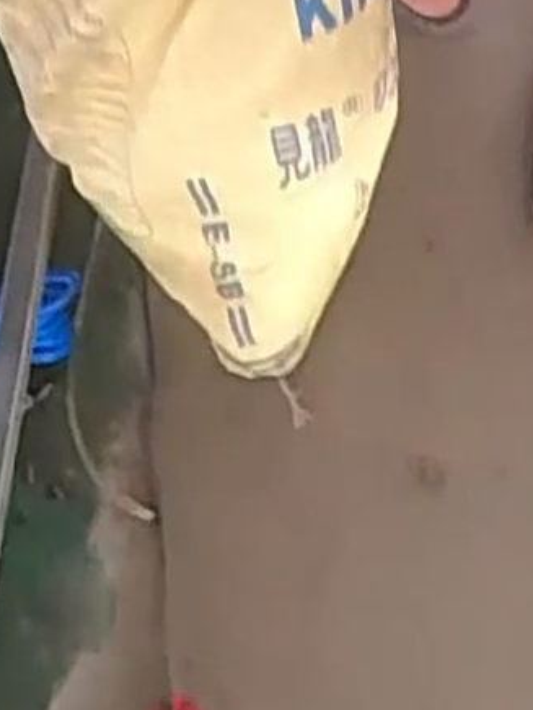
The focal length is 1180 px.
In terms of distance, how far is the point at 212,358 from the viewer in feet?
4.223

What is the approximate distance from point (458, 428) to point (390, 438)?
77mm

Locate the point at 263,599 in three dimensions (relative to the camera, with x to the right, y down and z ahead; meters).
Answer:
(-0.003, 0.243, 1.183)

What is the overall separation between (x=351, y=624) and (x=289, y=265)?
0.367 meters

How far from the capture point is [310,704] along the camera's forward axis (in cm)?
114.7

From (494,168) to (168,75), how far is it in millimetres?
480

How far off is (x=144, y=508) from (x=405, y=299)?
0.368m

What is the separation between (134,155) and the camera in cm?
109.4

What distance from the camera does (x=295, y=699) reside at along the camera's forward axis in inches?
45.15

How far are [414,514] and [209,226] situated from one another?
14.34 inches

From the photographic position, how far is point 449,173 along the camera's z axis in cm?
132.0

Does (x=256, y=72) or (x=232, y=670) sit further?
(x=232, y=670)

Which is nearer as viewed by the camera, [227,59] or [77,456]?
[227,59]

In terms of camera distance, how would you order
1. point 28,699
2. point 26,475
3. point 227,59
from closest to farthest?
point 227,59 → point 28,699 → point 26,475

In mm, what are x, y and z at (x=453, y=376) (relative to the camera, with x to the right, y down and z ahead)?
(211, 24, 1326)

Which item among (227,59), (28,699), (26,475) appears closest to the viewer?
(227,59)

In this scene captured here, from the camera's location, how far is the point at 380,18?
3.470 ft

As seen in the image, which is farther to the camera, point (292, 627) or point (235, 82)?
point (292, 627)

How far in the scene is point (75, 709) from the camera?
1.128 metres

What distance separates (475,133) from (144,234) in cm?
40.9

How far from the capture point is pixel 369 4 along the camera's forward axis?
1.035 m

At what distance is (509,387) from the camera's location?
52.66 inches

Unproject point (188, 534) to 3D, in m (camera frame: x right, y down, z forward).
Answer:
(-0.079, 0.181, 1.204)
